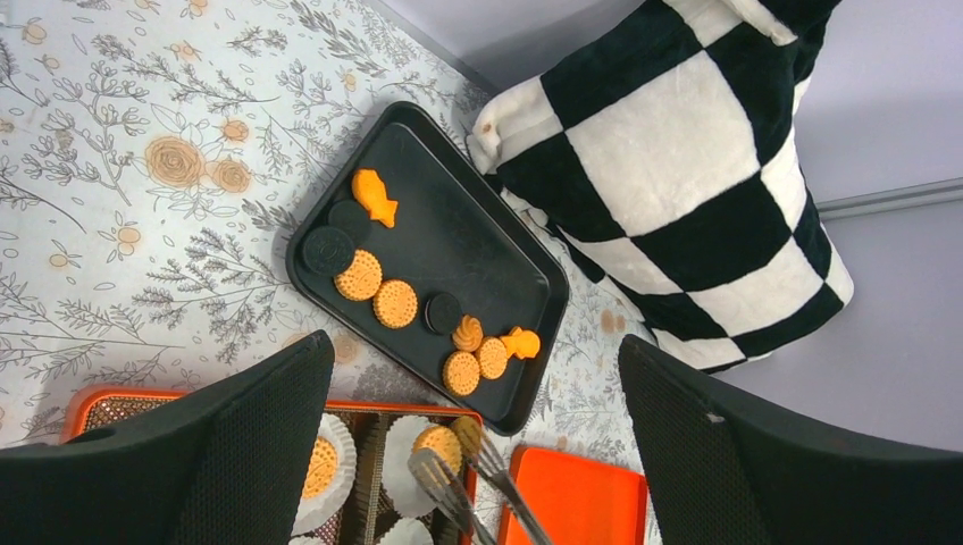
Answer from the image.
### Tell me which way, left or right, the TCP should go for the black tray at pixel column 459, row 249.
Pretty sure it's left.

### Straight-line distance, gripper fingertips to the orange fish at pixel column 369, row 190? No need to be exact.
Estimated at 14 in.

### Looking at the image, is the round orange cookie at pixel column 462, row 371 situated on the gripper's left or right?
I'm going with left.

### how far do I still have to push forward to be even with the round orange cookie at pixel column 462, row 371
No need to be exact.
I'd say 7 in.

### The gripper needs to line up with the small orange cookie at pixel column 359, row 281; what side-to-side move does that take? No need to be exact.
4 in to the left or so.

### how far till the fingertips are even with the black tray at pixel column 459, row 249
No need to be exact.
Roughly 12 in ahead of the tips.

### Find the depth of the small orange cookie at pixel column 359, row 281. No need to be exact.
About 18 in from the camera.

